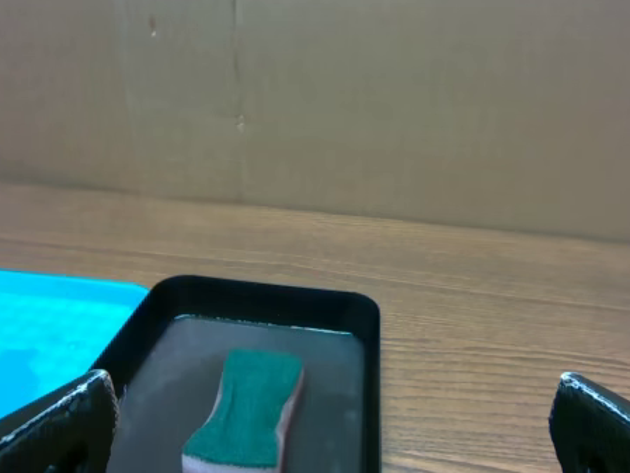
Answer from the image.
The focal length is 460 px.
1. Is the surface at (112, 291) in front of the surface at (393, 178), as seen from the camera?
Yes
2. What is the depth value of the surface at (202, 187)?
0.649 metres
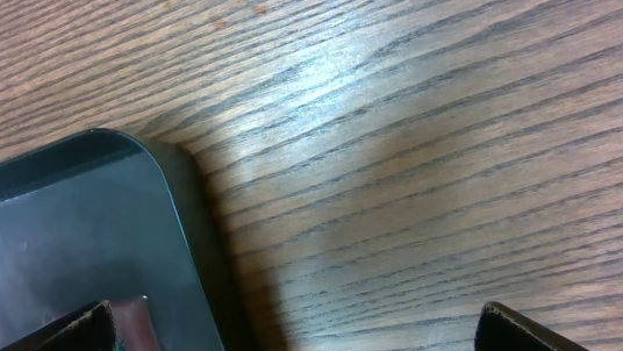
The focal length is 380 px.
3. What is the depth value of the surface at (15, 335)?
0.194 metres
